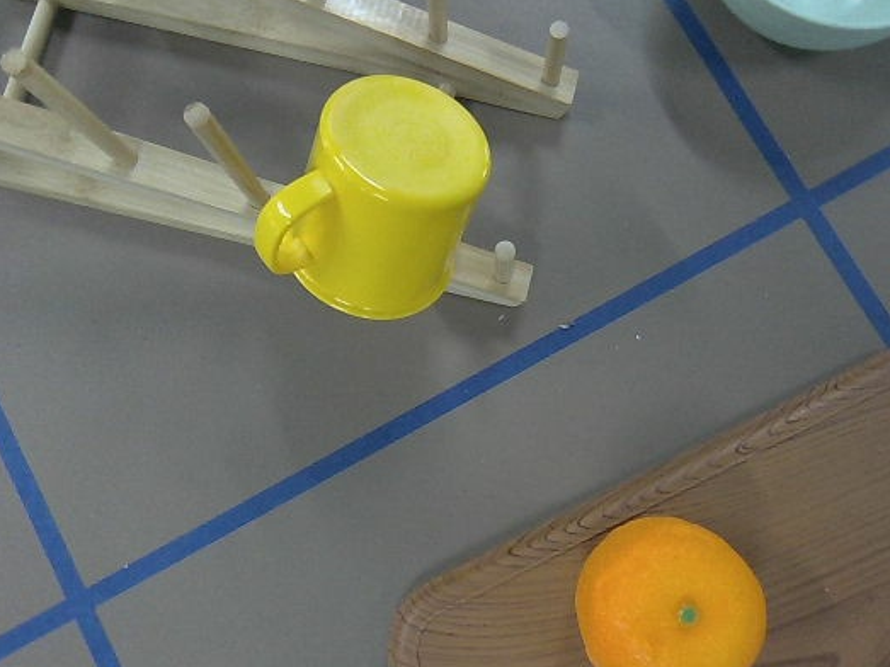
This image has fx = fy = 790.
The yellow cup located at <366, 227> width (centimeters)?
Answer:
around 6.5 centimeters
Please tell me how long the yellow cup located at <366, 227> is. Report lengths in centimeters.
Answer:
around 9.4 centimeters
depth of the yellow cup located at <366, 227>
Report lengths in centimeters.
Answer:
around 28.8 centimeters
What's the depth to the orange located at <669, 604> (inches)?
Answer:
around 11.8 inches
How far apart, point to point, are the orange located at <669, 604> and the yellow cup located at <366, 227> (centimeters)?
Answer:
around 18.2 centimeters
